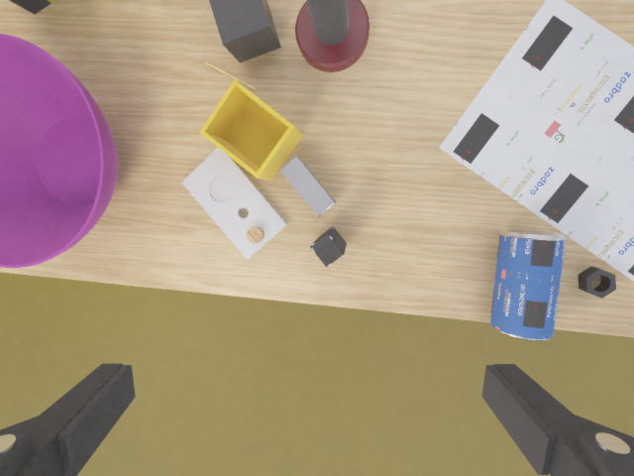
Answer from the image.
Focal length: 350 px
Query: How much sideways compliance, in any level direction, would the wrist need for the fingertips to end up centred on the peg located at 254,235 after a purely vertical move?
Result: 5.0 inches.
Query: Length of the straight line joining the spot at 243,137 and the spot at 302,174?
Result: 4.0 inches.
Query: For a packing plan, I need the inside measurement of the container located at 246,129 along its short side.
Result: 2.5 inches.
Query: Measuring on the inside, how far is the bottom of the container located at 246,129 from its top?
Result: 2.3 inches.
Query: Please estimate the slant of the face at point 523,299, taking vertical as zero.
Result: 64°.
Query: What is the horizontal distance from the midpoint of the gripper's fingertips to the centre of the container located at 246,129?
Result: 6.7 inches.
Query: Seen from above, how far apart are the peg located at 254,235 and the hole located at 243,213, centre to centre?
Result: 1.3 inches.
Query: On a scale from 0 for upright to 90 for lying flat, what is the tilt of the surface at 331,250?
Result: 89°.
